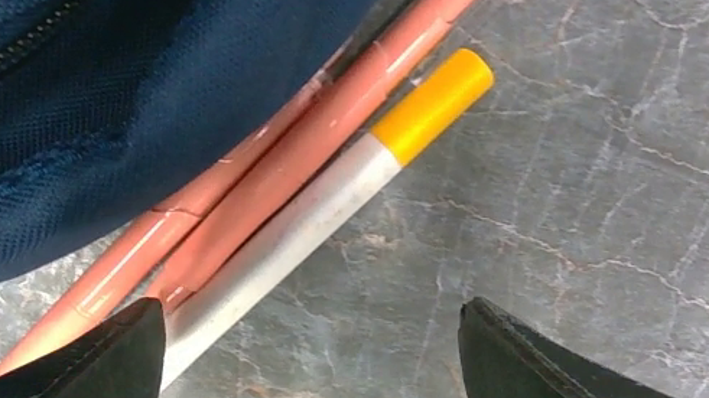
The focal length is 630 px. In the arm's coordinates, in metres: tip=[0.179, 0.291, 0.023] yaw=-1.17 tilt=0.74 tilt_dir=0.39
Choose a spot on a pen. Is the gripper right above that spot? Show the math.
Pen: at (354, 179)
Spot straight below the gripper: (312, 294)
Offset right in the image ≈ 0.010 m
Offset up in the image ≈ 0.032 m
Image right, in the arm's axes = (cos(yaw), sin(yaw)) = (cos(-1.17), sin(-1.17)) = (0.390, -0.921)
Image up, in the arm's axes = (-sin(yaw), cos(yaw)) = (0.921, 0.390)
Move = offset right * image right + offset up * image up = 0.010 * (0.390, -0.921) + 0.032 * (0.921, 0.390) = (0.033, 0.003) m
Target = tip + move = (0.179, 0.291) + (0.033, 0.003) = (0.212, 0.294) m
Distance to move = sqrt(0.033^2 + 0.003^2) = 0.033 m
Lined up (within 0.02 m)? 0.033 >= 0.02, so no
